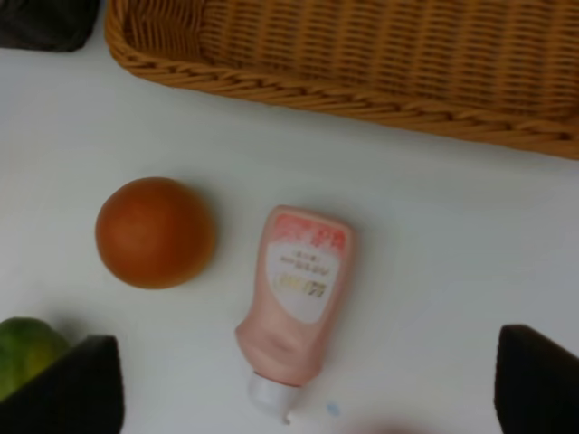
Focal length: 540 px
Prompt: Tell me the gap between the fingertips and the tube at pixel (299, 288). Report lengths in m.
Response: 0.190 m away.

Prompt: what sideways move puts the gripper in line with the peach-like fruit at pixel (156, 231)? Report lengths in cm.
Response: Around 7.9 cm to the left.

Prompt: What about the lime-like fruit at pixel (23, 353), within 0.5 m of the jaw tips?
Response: Yes.

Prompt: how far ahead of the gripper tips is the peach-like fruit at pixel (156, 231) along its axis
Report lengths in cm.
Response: It's 18.5 cm.

